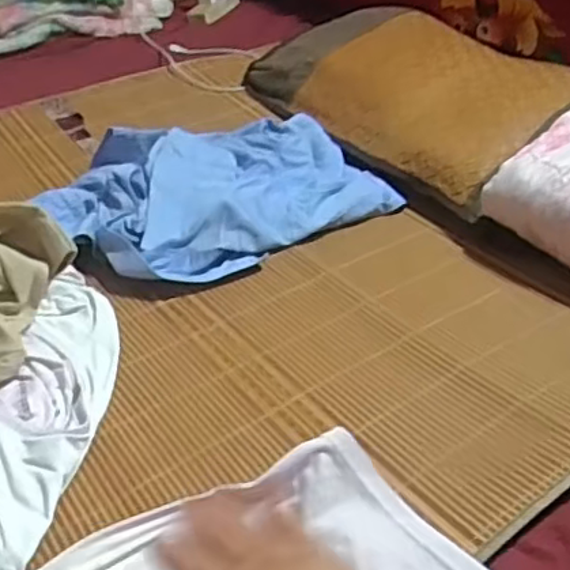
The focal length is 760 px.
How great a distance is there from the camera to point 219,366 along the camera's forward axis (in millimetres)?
744

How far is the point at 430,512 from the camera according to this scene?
0.580 meters

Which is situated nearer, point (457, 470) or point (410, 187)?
point (457, 470)

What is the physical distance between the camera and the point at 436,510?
22.92 inches

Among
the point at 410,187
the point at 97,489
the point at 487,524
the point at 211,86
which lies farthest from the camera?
the point at 211,86

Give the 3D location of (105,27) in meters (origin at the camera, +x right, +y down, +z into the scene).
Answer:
(-0.355, -0.509, 1.512)

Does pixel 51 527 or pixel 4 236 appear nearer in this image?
pixel 51 527

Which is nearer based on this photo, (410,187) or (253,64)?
(410,187)

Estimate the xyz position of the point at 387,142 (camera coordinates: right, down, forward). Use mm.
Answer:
(137, -191, 1013)

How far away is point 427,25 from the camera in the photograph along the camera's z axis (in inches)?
47.45

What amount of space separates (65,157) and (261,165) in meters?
0.296

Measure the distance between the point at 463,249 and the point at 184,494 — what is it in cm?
44.7

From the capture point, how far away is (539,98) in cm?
98.6

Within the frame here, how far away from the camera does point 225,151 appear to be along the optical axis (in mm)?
1025

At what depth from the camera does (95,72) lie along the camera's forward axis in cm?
151.4

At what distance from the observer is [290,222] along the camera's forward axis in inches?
36.04

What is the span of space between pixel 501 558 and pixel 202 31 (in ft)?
4.276

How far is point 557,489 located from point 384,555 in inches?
5.72

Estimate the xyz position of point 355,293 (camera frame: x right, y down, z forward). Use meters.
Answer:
(0.077, 0.009, 0.824)

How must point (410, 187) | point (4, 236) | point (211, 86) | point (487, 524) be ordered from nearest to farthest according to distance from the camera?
point (487, 524)
point (4, 236)
point (410, 187)
point (211, 86)

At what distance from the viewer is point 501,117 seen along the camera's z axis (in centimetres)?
96.9

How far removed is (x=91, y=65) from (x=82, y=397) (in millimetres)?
991

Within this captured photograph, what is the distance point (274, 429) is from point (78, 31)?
3.576 feet
